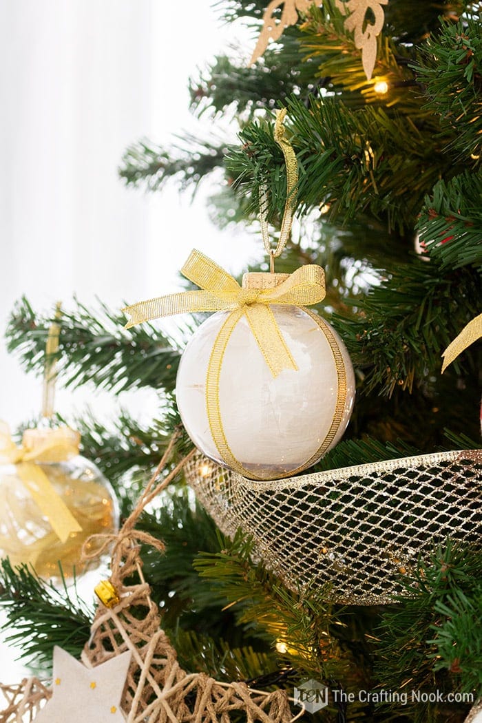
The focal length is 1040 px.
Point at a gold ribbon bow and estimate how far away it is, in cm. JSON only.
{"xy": [237, 304], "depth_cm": 47.9}
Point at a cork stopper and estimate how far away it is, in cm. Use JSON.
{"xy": [263, 279], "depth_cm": 48.2}
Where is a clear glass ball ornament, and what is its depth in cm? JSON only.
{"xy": [266, 400], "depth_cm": 45.8}
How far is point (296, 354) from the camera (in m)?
0.463
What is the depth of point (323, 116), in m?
0.507
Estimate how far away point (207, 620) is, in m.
0.653
